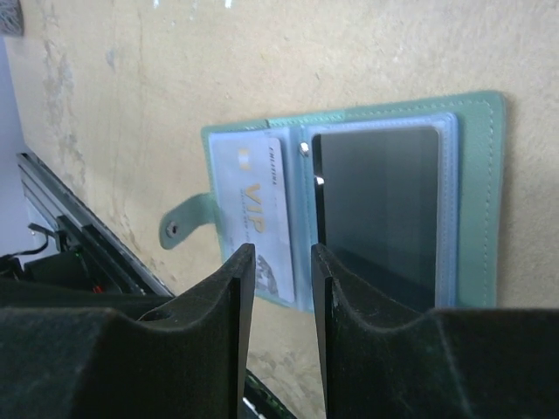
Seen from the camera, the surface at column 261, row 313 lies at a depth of 221 mm.
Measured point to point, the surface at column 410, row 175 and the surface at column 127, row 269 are 324 mm apart.
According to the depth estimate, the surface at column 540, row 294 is 112 mm from the camera.
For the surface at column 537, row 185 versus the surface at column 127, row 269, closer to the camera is the surface at column 537, row 185.
